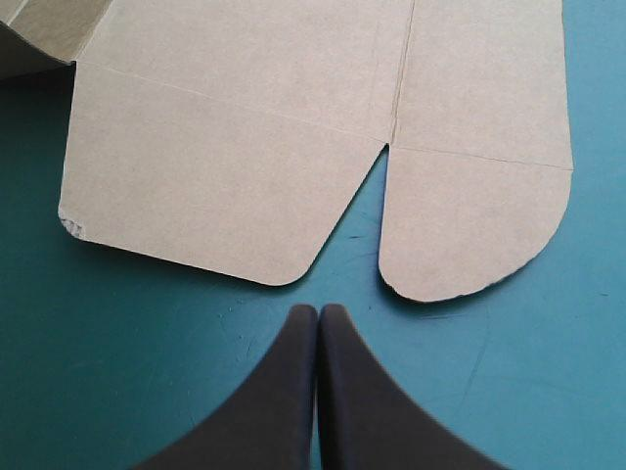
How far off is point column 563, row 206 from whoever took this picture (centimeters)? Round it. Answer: Roughly 25 centimeters.
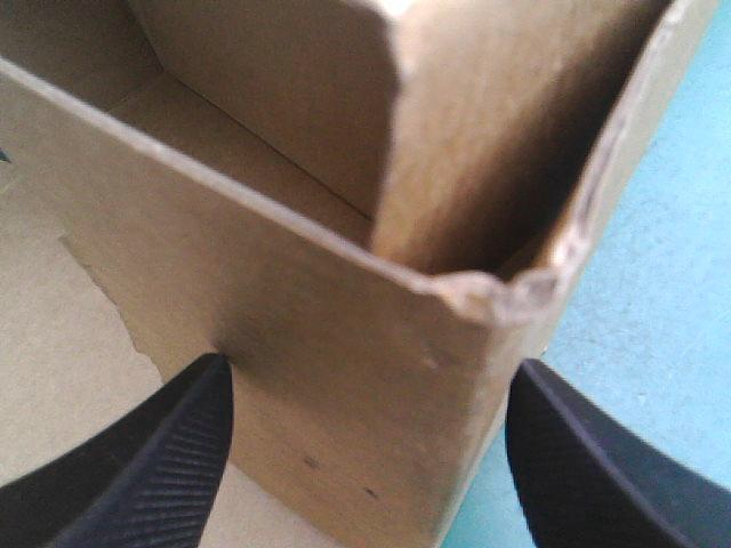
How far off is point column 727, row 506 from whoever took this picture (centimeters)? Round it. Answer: Roughly 7 centimeters.
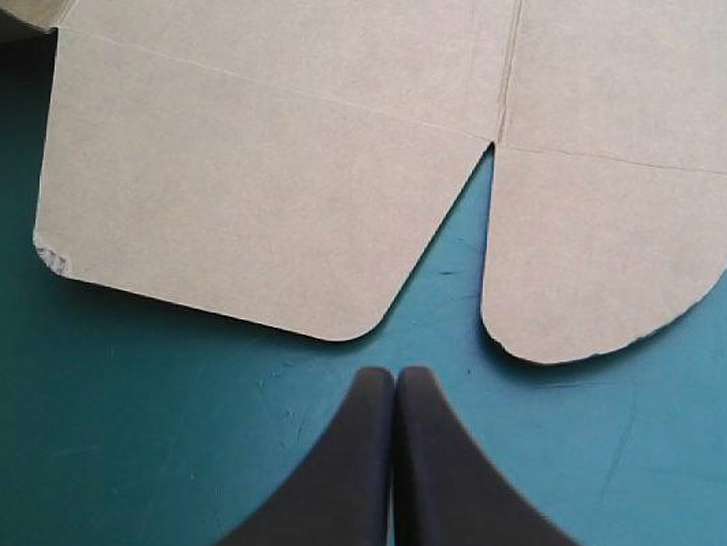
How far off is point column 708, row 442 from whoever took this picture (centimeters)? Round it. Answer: Roughly 22 centimeters.
